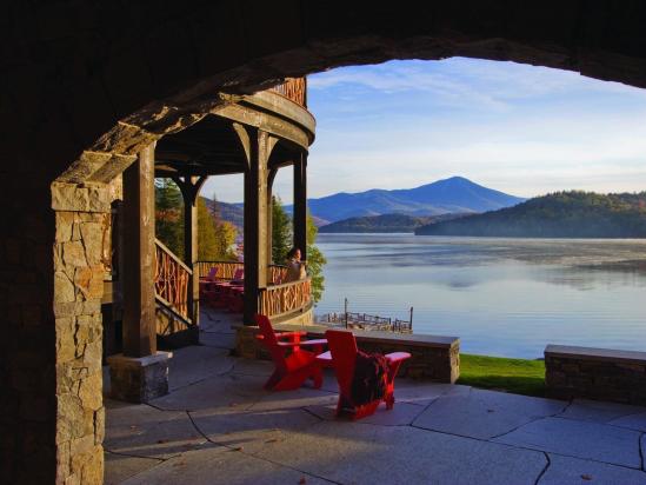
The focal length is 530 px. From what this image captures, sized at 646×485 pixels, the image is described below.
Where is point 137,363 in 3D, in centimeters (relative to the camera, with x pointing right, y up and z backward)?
(-213, -138, -610)

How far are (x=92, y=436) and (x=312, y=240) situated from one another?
106 ft

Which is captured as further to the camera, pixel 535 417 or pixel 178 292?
pixel 178 292

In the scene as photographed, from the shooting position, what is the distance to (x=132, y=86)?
310 cm

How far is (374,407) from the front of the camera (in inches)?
226

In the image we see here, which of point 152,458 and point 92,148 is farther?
point 152,458

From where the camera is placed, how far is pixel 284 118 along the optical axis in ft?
29.4

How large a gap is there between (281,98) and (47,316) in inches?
237

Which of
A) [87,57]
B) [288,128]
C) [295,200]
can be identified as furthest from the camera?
[295,200]

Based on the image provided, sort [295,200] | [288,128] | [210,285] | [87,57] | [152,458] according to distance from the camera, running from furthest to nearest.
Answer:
[210,285] > [295,200] > [288,128] > [152,458] > [87,57]

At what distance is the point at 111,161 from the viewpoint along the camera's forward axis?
3.65 metres

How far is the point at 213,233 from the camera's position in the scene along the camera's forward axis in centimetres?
4040

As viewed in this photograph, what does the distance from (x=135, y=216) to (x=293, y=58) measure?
400 centimetres

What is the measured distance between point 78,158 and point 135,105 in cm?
59

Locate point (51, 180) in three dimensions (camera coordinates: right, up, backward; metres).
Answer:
(-1.77, 0.40, -3.47)

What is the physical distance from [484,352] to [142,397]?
30371mm

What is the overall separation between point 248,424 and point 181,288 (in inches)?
174

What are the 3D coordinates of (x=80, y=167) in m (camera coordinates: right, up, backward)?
(-1.59, 0.49, -3.48)

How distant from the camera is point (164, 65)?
9.84 feet

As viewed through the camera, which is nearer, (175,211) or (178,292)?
(178,292)

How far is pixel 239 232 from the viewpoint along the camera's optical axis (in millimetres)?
71225

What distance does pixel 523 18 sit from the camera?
2.19 m

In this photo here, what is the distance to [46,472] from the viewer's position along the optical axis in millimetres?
3576
